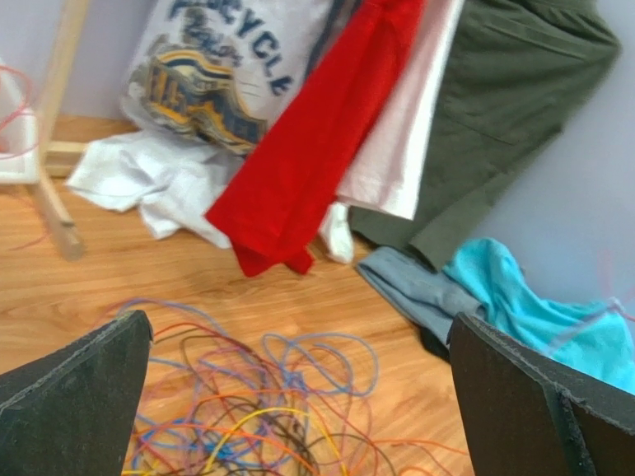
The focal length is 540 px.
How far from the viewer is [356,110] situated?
0.422 meters

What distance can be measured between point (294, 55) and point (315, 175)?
0.124 metres

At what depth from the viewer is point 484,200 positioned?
793 mm

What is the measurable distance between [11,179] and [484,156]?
622mm

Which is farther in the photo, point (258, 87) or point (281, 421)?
point (258, 87)

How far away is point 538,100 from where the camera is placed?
2.506 feet

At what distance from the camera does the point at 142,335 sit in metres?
0.141

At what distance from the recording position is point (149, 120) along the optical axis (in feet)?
2.209

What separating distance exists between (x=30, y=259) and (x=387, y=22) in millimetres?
379

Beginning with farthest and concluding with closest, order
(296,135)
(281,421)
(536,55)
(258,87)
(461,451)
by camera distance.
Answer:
(536,55), (461,451), (258,87), (281,421), (296,135)

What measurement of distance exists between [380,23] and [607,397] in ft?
1.137

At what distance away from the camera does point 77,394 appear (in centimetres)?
10.0

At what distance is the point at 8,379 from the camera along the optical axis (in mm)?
92

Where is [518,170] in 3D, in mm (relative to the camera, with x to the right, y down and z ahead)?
(288, -95, 779)

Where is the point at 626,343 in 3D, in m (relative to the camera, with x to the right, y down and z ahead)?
(0.403, 0.139, 0.700)

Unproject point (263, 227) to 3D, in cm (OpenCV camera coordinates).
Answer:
(-4.7, -0.8, 45.6)

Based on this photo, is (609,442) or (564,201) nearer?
(609,442)

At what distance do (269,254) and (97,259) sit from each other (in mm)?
196

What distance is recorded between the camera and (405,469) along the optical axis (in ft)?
1.702

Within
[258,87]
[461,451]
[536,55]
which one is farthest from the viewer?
[536,55]

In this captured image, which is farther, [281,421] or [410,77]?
[281,421]

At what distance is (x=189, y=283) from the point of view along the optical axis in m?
0.575

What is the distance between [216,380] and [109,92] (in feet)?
1.481
